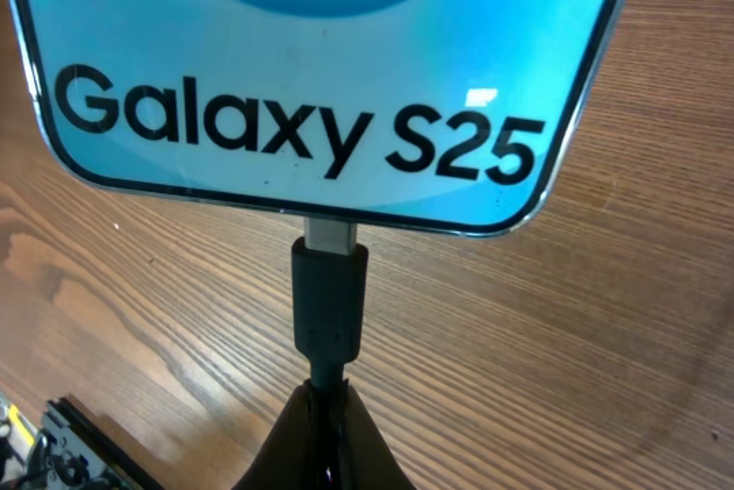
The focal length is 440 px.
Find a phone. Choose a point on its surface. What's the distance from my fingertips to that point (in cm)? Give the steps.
Where the fingertips would meet: pixel (324, 406), depth ≈ 9.5 cm
Phone: pixel (362, 110), depth ≈ 5.2 cm
Forward = object depth - fingertip depth = 5.2 - 9.5 = -4.3 cm
Right of the fingertips ≈ 0.4 cm
Down from the fingertips ≈ -5.1 cm
Distance = √(forward² + right² + down²) = √((-4.3)² + 0.4² + (-5.1)²) = 6.7 cm
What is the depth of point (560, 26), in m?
0.046
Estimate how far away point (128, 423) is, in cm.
43.3
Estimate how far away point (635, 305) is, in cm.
24.6
